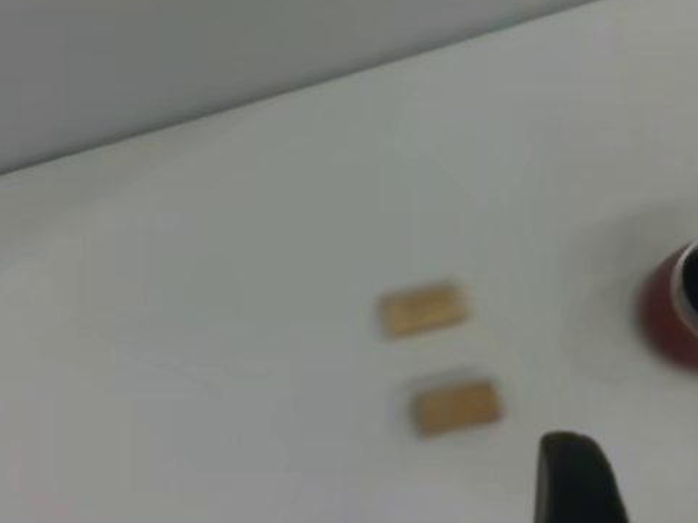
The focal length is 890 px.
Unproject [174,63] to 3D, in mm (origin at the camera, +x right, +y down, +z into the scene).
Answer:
(-137, -156, 722)

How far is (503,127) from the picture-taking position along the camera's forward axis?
29.10 inches

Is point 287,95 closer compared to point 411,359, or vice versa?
point 411,359

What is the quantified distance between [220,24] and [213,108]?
0.107 metres

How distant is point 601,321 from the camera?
26.58 inches

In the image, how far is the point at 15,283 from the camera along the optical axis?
72.9 centimetres

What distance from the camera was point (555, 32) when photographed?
0.766 meters

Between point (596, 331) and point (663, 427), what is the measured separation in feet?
0.282

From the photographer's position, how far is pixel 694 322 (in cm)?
59.4

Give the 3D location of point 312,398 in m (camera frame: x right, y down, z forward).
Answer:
(-0.028, 0.104, 0.675)

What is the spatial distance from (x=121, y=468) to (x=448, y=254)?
29.5cm

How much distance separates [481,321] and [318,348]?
12.8 centimetres

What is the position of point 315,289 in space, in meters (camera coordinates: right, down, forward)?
(-0.026, 0.022, 0.705)

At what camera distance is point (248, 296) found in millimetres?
708

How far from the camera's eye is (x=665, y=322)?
0.627m

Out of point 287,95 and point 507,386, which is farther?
point 287,95

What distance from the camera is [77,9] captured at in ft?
2.114

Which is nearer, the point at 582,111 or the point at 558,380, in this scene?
the point at 558,380

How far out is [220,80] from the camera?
2.482 ft

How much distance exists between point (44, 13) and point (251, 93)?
0.633ft

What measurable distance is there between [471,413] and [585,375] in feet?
0.320
